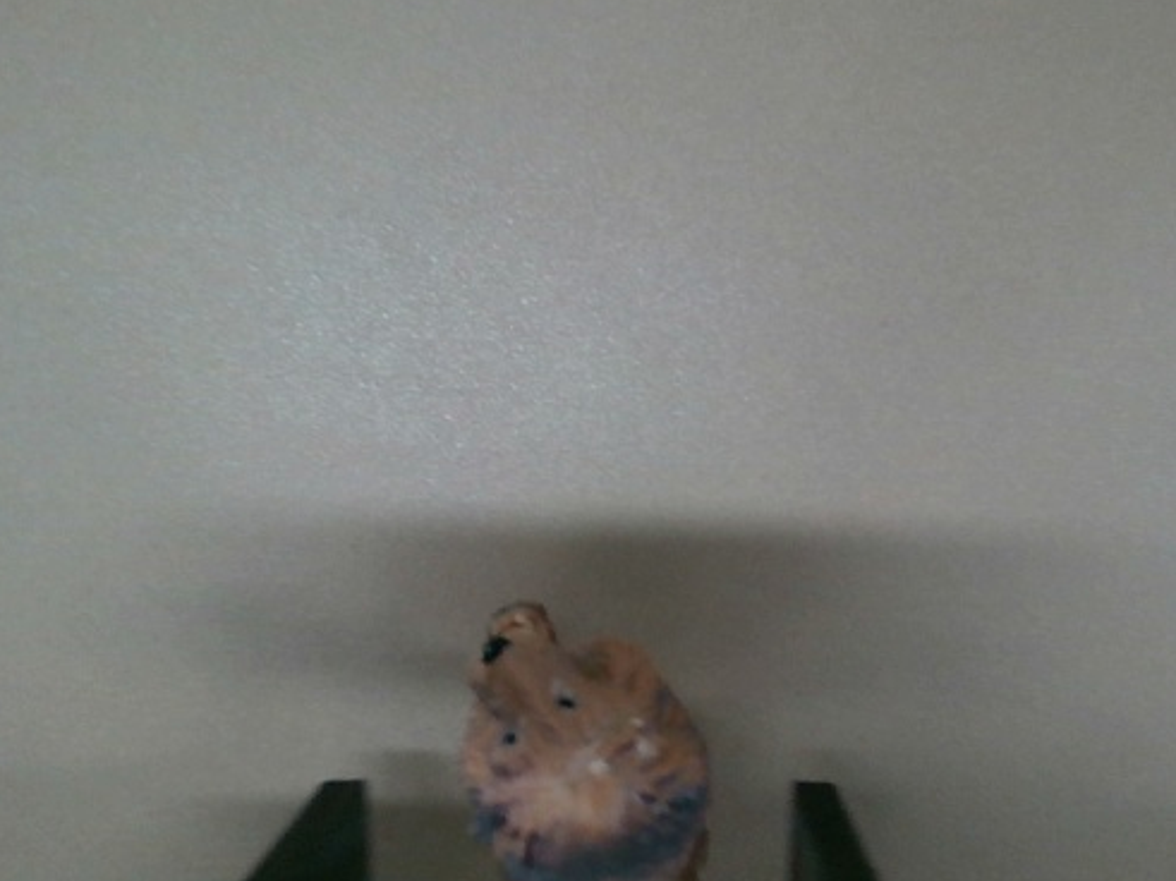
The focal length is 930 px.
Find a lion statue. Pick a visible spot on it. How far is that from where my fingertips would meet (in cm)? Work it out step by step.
Where the fingertips would meet: pixel (579, 820), depth ~ 16.4 cm
Lion statue: pixel (583, 810), depth ~ 11.5 cm
Ahead = object depth - fingertip depth = 11.5 - 16.4 = -4.9 cm
Right of the fingertips ~ 0.4 cm
Down from the fingertips ~ -2.0 cm
Straight-line distance = sqrt(ahead**2 + right**2 + down**2) = sqrt((-4.9)**2 + 0.4**2 + (-2.0)**2) = 5.3 cm
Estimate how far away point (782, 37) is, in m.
0.18
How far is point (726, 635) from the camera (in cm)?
18.2
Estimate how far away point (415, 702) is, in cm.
17.9
